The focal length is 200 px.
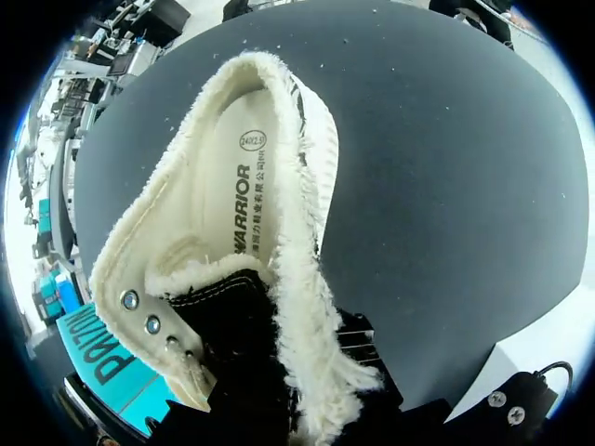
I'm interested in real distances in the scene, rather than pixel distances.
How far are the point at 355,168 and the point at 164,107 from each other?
19.4 cm

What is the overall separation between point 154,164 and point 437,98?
24.8cm

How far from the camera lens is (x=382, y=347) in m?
0.131

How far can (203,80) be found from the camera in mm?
122

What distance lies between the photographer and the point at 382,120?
10.6 centimetres

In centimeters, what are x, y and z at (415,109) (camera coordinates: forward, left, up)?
(10.0, -7.7, 8.2)

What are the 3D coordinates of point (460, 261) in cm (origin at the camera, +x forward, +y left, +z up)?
(11.0, -11.7, -2.4)

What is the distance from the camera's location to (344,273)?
12.7 cm

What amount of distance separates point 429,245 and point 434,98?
4.24 inches

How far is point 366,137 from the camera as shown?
0.110 meters

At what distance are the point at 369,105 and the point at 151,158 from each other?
198 mm

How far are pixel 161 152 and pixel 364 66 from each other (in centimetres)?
18.7

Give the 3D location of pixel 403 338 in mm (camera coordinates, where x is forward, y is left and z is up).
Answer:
(127, -83, -90)

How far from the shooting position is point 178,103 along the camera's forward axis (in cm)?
12.9

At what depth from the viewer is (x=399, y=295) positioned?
0.123 m

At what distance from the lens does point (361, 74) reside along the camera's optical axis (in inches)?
4.02

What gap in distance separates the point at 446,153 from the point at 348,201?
80mm

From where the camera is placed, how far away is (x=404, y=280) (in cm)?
12.0

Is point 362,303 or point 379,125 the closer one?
point 379,125
